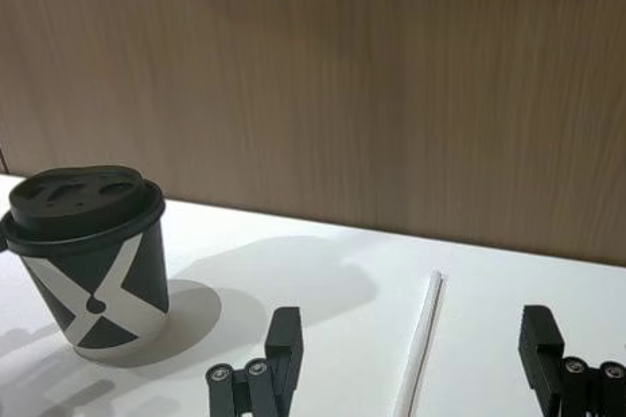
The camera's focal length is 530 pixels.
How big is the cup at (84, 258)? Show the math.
Real size: about 11.9 cm
Edge pixels: (81, 168), (89, 357)
Size in the image = sqrt((89 - 81)^2 + (357 - 168)^2) = 189 px
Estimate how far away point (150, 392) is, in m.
0.310
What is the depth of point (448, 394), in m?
0.307
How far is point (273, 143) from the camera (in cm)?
47.0
